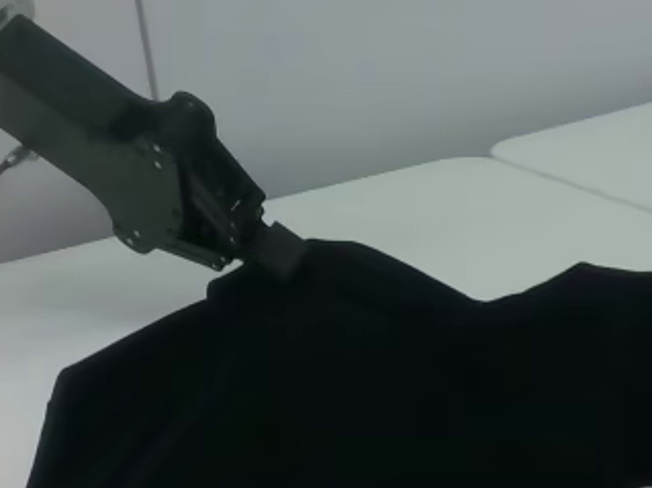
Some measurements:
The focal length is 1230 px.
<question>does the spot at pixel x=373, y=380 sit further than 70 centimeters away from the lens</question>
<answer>Nope</answer>
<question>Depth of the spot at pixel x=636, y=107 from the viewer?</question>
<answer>Its depth is about 89.3 centimeters.</answer>
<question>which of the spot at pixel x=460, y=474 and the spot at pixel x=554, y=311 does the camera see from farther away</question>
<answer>The spot at pixel x=554, y=311, I'd say.</answer>
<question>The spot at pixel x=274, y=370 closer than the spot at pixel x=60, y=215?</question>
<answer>Yep</answer>
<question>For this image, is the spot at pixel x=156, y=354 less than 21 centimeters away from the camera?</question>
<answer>Nope</answer>
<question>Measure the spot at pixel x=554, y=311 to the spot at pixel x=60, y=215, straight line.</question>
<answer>Roughly 38.1 centimeters.</answer>
